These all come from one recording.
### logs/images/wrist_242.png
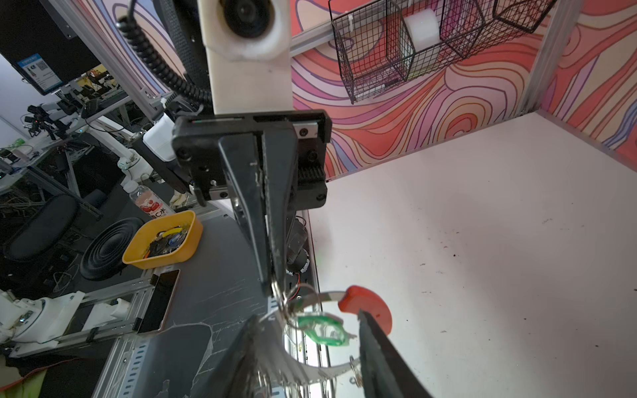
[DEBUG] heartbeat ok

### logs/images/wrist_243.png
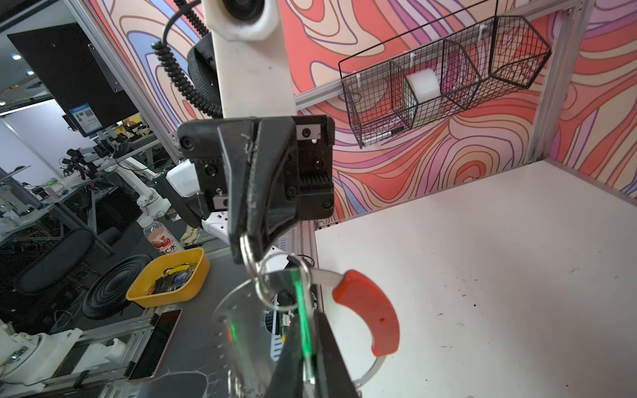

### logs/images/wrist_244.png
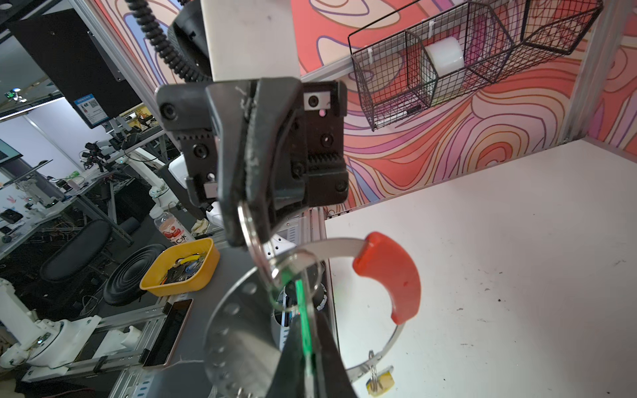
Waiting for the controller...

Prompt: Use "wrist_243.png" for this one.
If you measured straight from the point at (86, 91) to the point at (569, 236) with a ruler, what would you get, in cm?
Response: 121.6 cm

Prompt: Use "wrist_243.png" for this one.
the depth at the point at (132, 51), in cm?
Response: 52.8 cm

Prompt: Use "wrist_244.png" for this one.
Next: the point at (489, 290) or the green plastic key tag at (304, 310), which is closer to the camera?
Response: the green plastic key tag at (304, 310)

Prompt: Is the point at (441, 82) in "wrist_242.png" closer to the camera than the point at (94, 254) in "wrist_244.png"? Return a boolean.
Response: true

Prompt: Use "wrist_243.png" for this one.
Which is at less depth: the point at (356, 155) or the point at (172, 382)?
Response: the point at (172, 382)

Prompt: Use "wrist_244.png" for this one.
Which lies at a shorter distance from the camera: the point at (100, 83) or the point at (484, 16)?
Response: the point at (484, 16)

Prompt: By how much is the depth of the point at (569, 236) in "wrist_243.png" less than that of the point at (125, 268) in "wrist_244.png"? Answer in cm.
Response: 72.3 cm

